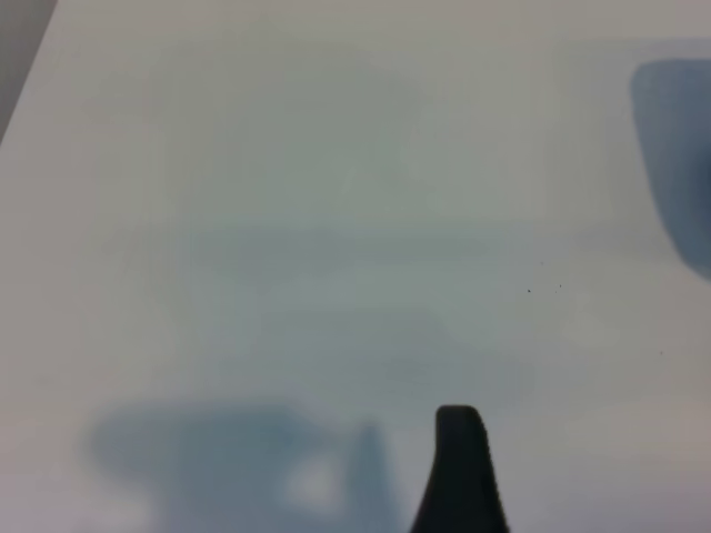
From the camera's point of view, is the surface at (433, 264) or the surface at (41, 121) farther away?
Answer:
The surface at (41, 121) lies farther out.
Please report the distance between the lens and the surface at (273, 388). Use mm.
Answer:
It's roughly 304 millimeters from the lens.
What's the z-distance of the surface at (33, 354) from the camera (mm)?
Answer:
Its depth is about 314 millimeters.
Less than 900 millimeters from the camera: is that where the surface at (176, 140) is? Return a boolean.
Answer:
True
What depth does the camera see the surface at (406, 190) at (mm)?
Answer:
372 millimeters, roughly.
What's the as-the-crow-flies distance from the surface at (433, 264) to the surface at (406, 190) (mm)?
Answer:
I'd say 58 millimeters.
Work out how far the surface at (417, 202) is from the camera's viewpoint. Use mm.
Answer:
About 367 millimeters.
